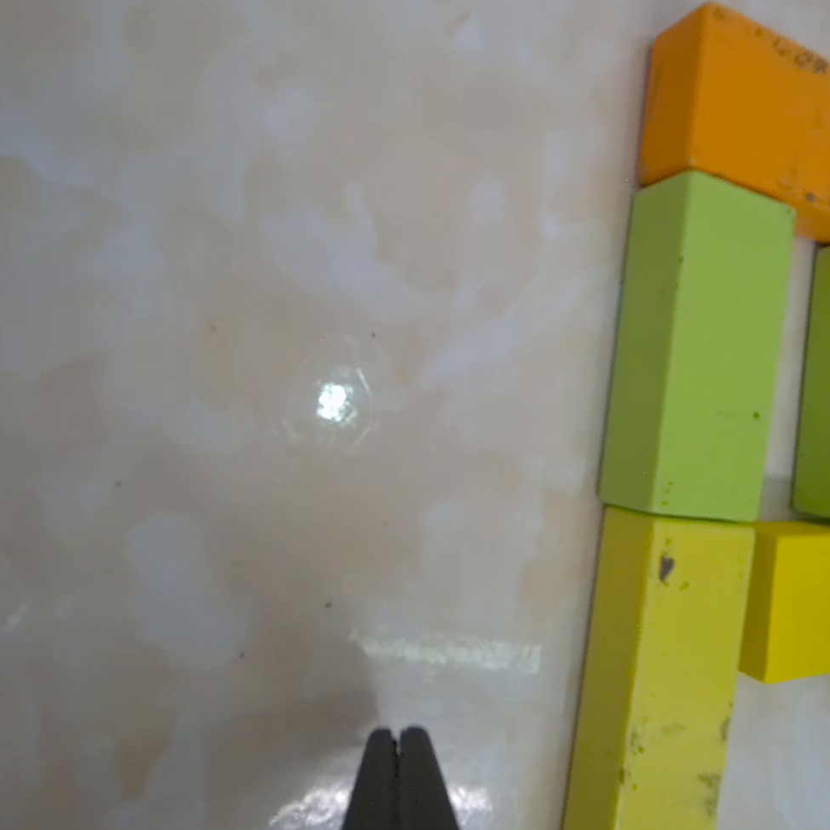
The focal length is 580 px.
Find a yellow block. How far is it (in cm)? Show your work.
Position in the image: (674, 566)
Edges: (576, 734), (725, 754)
Span in pixels = √((725 - 576)² + (754 - 734)²) = 150 px
Actual span ≈ 3.1 cm
Depth = focal length × actual span / span in pixels = 580 × 3.1 / 150 = 12.0 cm
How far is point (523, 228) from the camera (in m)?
0.110
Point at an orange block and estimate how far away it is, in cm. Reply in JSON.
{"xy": [760, 114], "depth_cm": 11.1}
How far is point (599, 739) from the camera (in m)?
0.115
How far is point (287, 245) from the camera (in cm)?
9.4
